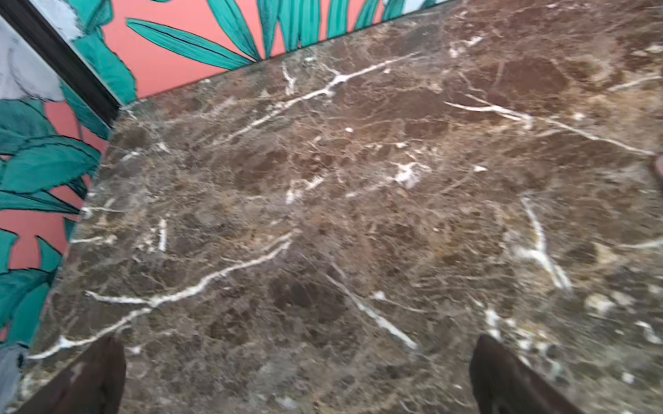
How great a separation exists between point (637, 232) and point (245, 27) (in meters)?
0.484

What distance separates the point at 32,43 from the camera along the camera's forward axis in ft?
1.385

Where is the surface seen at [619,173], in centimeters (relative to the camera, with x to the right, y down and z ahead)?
(22.7, -2.8, 30.3)

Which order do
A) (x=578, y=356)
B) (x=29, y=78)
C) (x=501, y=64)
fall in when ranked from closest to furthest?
(x=578, y=356) < (x=501, y=64) < (x=29, y=78)

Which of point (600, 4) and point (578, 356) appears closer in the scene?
point (578, 356)

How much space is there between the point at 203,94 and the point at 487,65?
0.375 meters

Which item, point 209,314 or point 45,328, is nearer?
point 209,314

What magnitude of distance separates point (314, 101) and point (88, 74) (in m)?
0.375

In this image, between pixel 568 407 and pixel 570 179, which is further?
pixel 570 179

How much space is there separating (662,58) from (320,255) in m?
0.363

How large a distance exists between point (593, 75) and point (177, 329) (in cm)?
45.3

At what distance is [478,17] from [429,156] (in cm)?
21.1

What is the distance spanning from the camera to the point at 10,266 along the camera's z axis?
37.8 cm

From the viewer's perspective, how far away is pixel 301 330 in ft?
0.971

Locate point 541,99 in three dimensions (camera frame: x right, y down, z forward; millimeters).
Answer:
(202, -101, 353)

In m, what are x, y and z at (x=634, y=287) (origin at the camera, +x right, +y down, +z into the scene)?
(0.199, 0.047, 0.265)

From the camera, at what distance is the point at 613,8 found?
388 millimetres

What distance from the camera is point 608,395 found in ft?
0.796

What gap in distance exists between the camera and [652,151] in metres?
0.306

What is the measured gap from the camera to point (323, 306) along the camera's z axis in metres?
0.302

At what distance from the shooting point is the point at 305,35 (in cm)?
50.9

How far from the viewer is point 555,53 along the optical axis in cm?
37.7

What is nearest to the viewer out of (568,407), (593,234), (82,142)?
(568,407)
